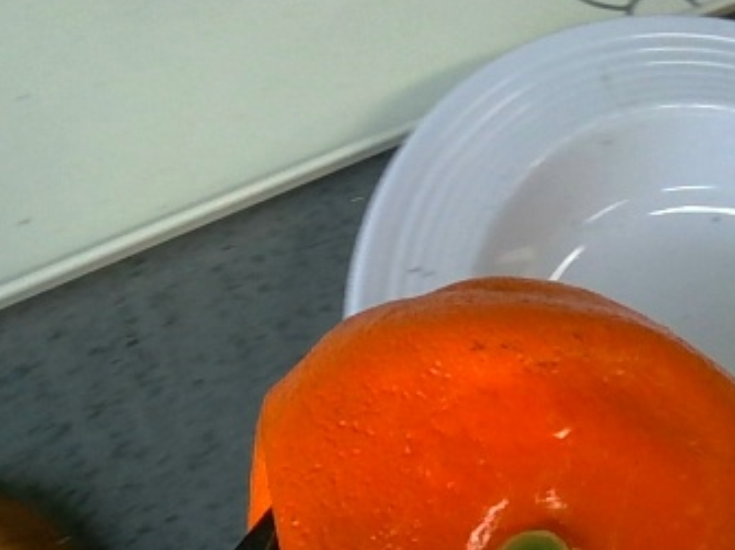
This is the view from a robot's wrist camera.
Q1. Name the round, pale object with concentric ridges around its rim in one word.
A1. Plate

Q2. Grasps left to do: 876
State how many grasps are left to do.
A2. 876 grasps

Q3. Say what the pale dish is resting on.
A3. A dark speckled surface

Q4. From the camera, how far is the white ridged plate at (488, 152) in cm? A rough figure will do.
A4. 23

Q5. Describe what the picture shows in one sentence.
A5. A shiny, rounded orange object with a green spot is close to the camera in front of a pale dish with a ridged rim, on a dark speckled surface beside a pale panel.

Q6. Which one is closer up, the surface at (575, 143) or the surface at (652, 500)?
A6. surface at (652, 500)

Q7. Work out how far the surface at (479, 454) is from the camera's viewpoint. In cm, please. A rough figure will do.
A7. 8

